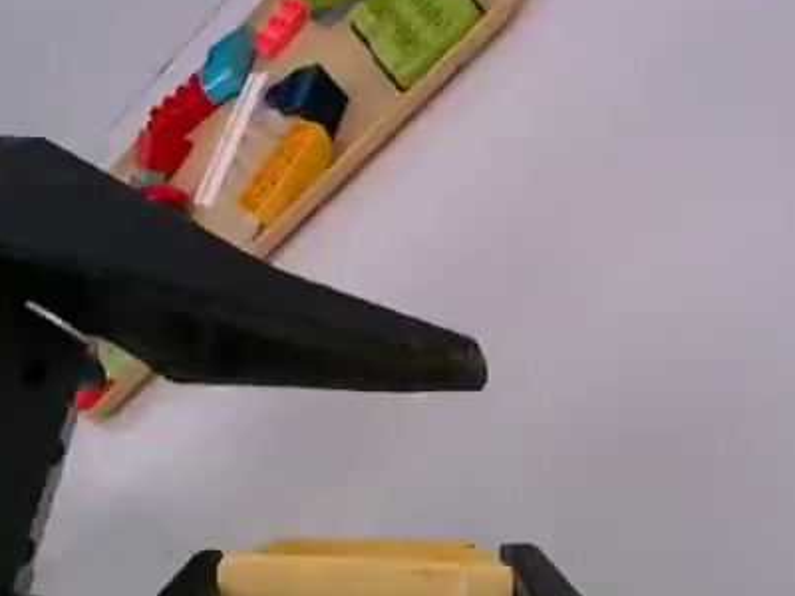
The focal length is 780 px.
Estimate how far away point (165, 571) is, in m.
0.37
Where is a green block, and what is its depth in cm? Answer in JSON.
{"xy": [418, 12], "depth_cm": 42.8}
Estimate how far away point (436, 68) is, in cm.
41.0
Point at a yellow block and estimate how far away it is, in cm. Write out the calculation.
Location: (299, 157)
Edges: (254, 214), (323, 129)
Size in pixels = √((323 - 254)² + (214 - 129)²) = 109 px
True size ≈ 6.1 cm
Distance = focal length × true size / size in pixels = 780 × 6.1 / 109 = 43.7 cm
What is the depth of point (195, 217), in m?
0.53
